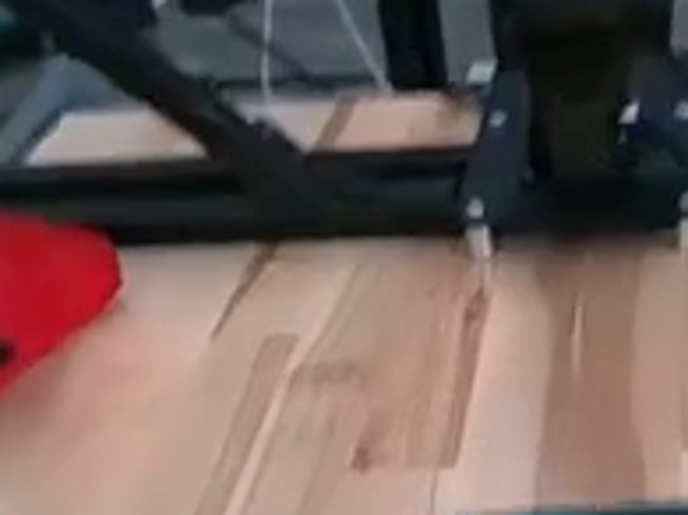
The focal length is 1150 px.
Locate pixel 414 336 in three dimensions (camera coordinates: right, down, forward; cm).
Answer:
(3.4, 3.7, 53.7)

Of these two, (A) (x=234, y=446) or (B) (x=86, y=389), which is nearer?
(A) (x=234, y=446)

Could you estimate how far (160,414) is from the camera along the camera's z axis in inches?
20.58

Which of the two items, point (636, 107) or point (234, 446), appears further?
point (636, 107)

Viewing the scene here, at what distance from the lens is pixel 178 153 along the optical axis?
0.739 metres

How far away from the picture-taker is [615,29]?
0.525m

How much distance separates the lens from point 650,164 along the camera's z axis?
570 millimetres

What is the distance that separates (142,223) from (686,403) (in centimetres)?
32.7

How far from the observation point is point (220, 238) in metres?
0.647

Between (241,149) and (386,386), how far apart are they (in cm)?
17.0

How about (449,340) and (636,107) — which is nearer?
(449,340)

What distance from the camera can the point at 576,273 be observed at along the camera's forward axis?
55.9 centimetres

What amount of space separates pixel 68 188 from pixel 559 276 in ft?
0.982

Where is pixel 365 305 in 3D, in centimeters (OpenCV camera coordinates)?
(1.2, 2.4, 56.9)

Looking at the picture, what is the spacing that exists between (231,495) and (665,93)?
318 millimetres

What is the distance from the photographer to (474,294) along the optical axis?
56.0cm

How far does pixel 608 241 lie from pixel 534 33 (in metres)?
0.117

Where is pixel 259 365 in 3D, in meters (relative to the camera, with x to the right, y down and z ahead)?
(-0.036, 0.050, 0.541)

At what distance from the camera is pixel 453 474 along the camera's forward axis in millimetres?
448

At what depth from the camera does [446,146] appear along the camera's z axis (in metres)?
0.671

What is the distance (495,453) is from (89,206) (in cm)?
31.6
